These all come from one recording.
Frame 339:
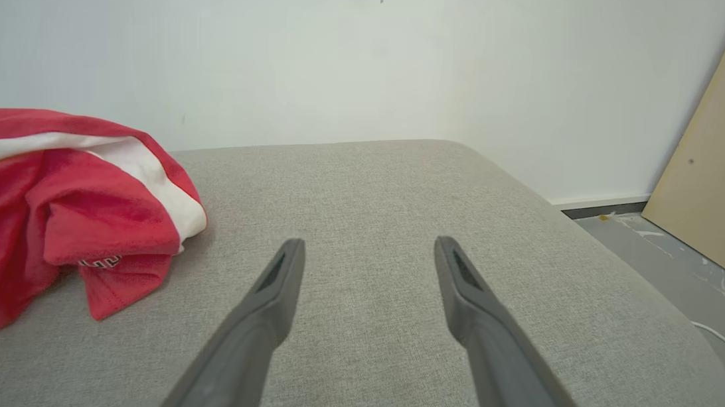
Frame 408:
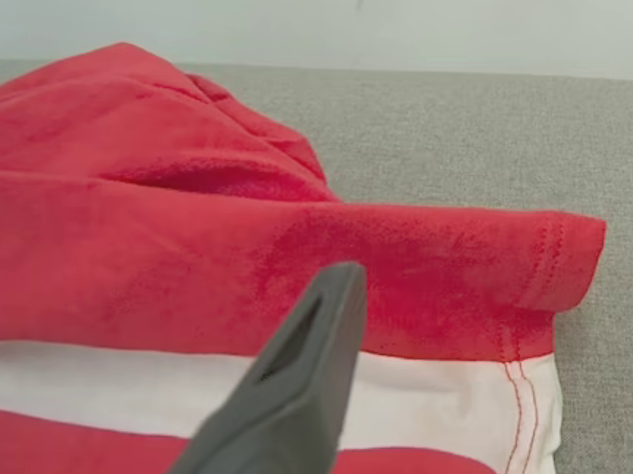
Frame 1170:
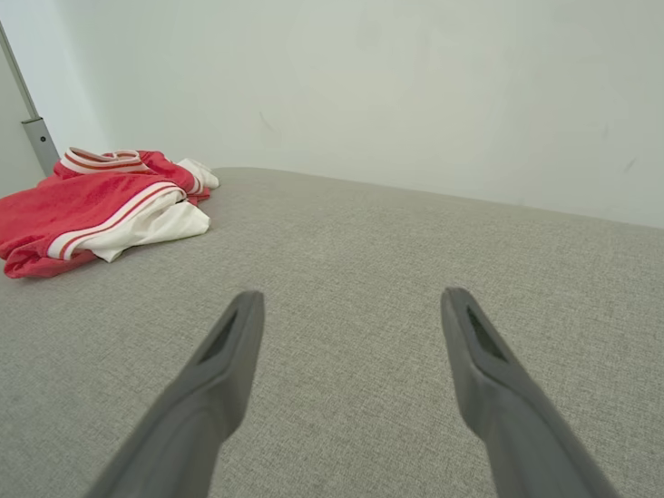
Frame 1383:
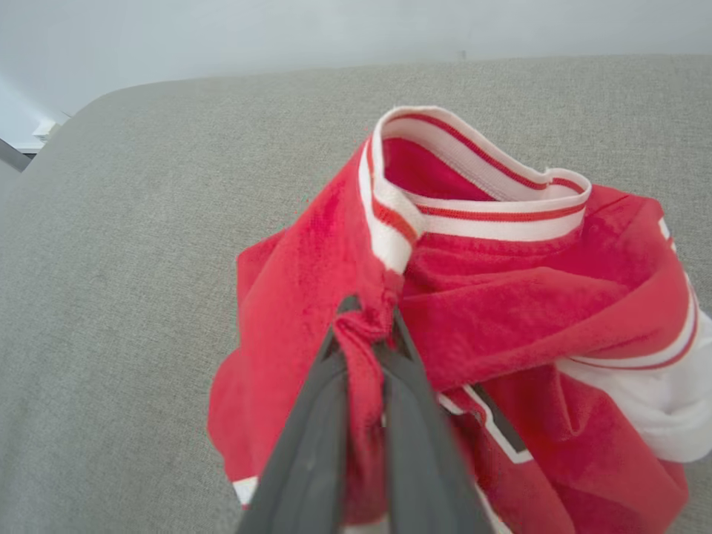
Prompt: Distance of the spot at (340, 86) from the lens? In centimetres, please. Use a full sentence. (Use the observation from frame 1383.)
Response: The spot at (340, 86) has a depth from the camera of 34.4 centimetres.

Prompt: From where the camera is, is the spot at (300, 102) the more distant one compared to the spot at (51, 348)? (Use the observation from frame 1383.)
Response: yep

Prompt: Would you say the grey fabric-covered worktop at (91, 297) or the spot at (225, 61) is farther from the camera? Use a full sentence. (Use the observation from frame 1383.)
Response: Of the grey fabric-covered worktop at (91, 297) and the spot at (225, 61), the more remote from the camera is the spot at (225, 61).

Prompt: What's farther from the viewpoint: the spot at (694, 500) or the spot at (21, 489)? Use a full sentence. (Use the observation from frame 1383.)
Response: Comparing the spot at (694, 500) with the spot at (21, 489), the object at greater depth is the spot at (21, 489).

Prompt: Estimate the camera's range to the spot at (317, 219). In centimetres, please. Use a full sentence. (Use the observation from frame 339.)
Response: From the lens, the spot at (317, 219) is about 30.9 centimetres away.

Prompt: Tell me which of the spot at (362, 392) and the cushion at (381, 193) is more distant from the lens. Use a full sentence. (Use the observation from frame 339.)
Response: Comparing the spot at (362, 392) with the cushion at (381, 193), the object at greater depth is the cushion at (381, 193).

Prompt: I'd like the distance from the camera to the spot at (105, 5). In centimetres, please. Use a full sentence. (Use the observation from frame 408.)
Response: The spot at (105, 5) lies at roughly 72.0 centimetres from the camera.

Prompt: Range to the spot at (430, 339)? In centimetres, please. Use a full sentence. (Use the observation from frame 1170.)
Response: From the look of it, the spot at (430, 339) is 25.2 centimetres from the camera.

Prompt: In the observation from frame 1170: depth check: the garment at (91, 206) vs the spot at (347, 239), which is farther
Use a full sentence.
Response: Comparing the spot at (347, 239) and the garment at (91, 206), the more distant object is the garment at (91, 206).

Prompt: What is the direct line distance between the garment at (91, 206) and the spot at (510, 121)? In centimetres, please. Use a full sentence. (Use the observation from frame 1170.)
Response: A string stretched from the garment at (91, 206) to the spot at (510, 121) would measure 49.6 centimetres.

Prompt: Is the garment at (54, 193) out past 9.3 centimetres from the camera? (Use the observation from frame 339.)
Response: yep

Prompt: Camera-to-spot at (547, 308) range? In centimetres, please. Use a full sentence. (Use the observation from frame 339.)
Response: The spot at (547, 308) has a depth from the camera of 22.7 centimetres.

